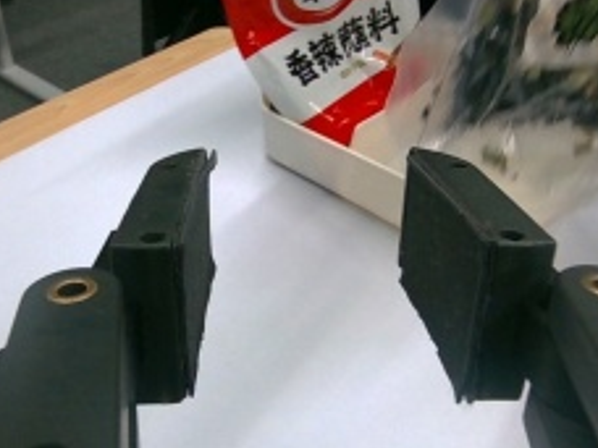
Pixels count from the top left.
| camera-to-point at (9, 72) distance | 68.1 inches |
| tray pixel | (334, 166) |
